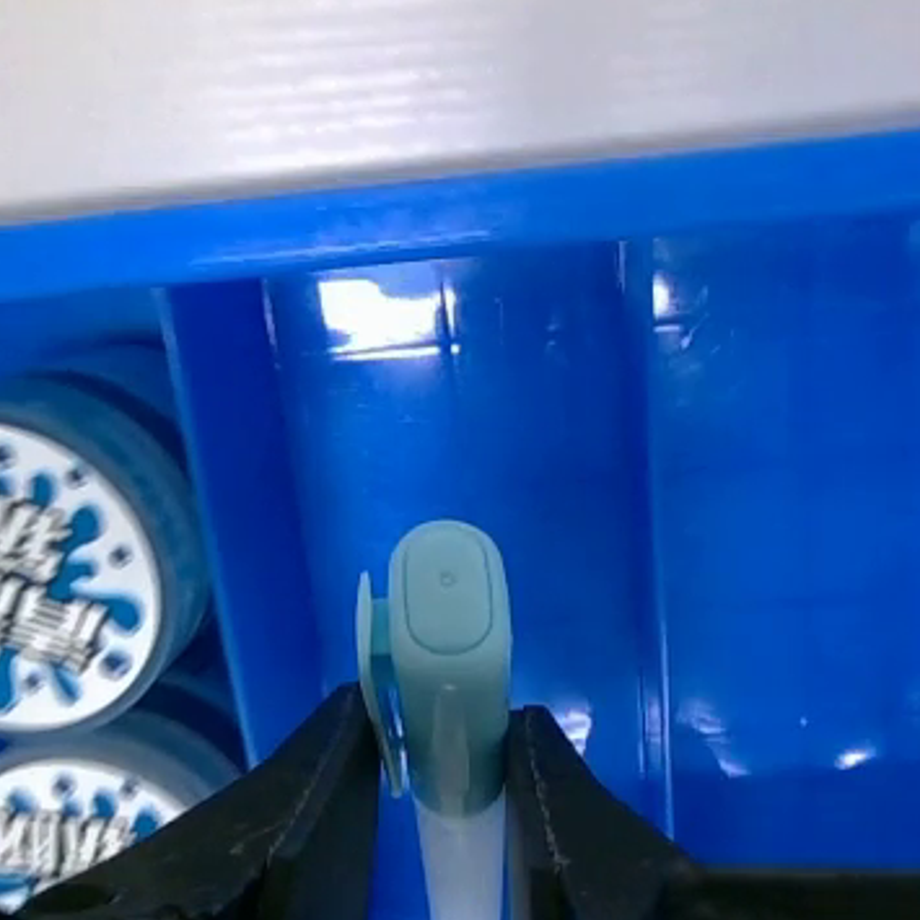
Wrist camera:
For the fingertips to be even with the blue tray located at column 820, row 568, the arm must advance 8 cm.
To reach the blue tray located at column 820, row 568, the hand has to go right.
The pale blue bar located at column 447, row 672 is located 2 cm from the end effector's fingertips.
